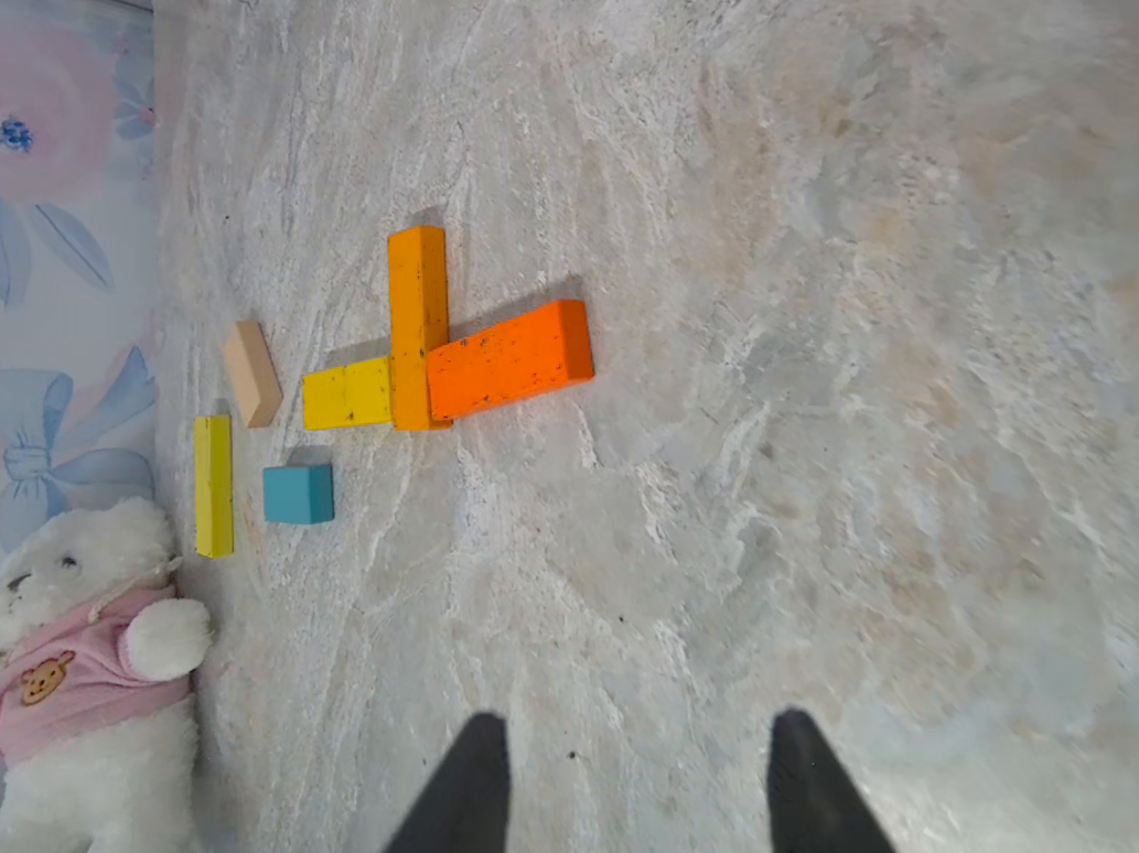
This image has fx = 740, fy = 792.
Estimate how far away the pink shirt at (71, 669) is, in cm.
47.6
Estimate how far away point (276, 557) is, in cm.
46.1
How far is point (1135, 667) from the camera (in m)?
0.17
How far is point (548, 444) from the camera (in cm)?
30.2
